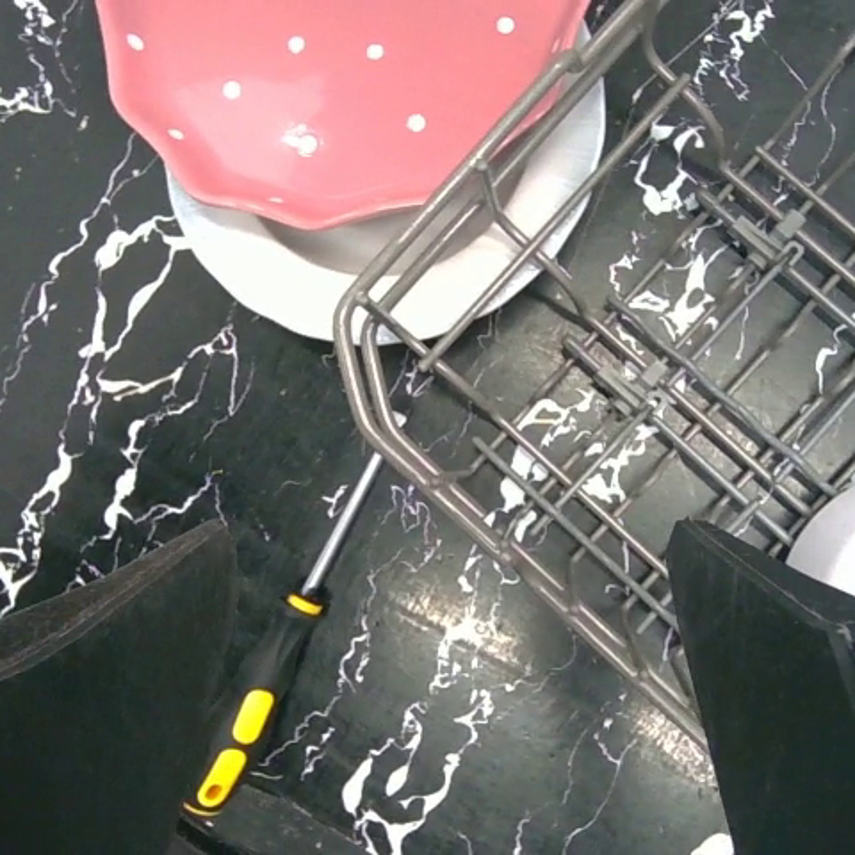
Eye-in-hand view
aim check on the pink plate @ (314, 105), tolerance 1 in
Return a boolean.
false

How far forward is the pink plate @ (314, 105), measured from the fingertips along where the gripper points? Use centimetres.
21.3 cm

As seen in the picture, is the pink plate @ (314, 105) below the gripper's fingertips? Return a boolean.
false

